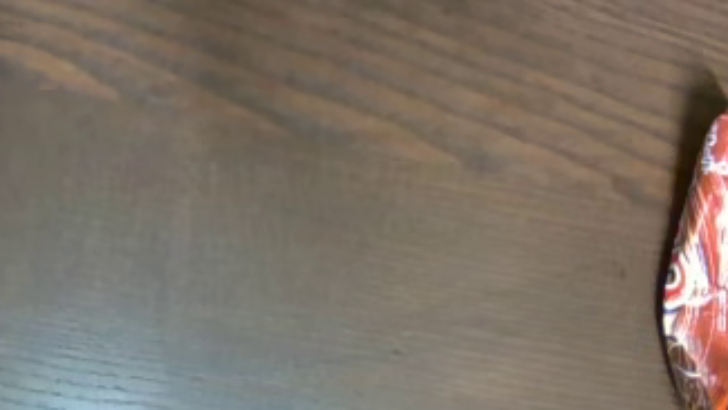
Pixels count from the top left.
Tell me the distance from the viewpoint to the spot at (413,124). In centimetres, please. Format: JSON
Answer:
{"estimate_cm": 35.4}
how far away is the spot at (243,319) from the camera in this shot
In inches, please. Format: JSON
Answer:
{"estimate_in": 13.1}
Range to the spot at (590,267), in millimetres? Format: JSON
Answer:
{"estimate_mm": 372}
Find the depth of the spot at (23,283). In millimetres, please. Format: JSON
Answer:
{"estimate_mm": 312}
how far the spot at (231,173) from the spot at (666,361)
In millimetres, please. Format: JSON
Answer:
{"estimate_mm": 244}
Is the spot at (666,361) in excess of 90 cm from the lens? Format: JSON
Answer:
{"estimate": false}
